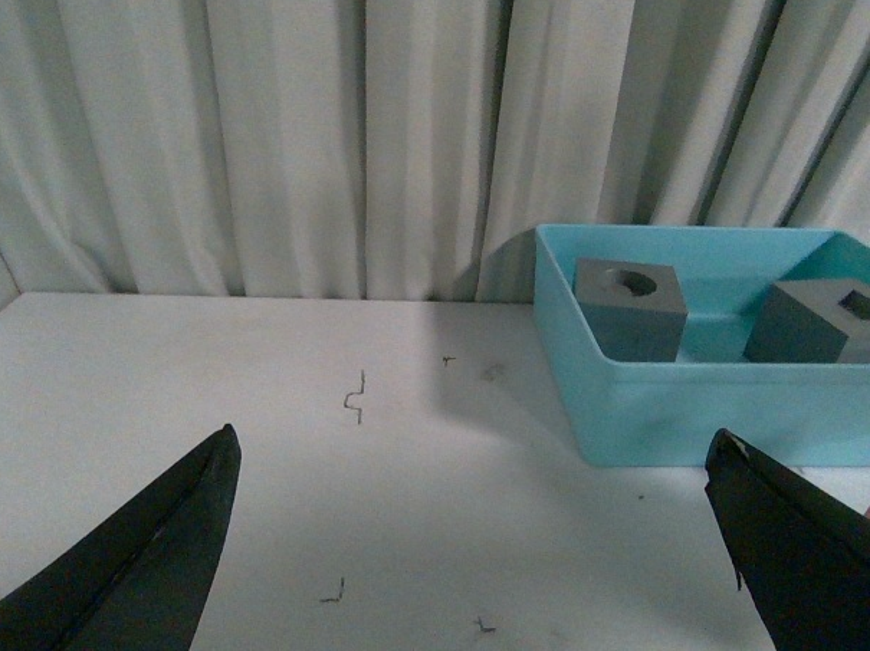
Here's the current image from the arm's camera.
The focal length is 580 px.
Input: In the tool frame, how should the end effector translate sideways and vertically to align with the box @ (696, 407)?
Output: Right: 18.9 cm / down: 18.3 cm.
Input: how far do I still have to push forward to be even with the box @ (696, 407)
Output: 23.1 cm.
